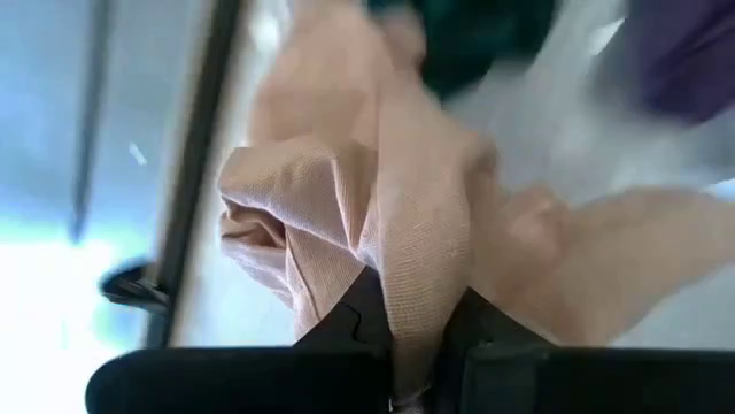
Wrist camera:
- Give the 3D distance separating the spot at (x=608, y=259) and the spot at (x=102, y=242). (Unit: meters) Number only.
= 0.444
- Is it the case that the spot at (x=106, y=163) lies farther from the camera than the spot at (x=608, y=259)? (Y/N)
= Y
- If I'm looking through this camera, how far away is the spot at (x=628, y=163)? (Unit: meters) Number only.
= 0.213
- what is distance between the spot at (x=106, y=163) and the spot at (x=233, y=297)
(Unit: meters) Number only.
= 0.182
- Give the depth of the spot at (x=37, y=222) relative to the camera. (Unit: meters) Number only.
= 0.410
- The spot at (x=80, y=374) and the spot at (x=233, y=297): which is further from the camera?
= spot at (x=80, y=374)
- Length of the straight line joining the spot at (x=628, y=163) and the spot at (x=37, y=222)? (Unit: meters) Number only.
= 0.558
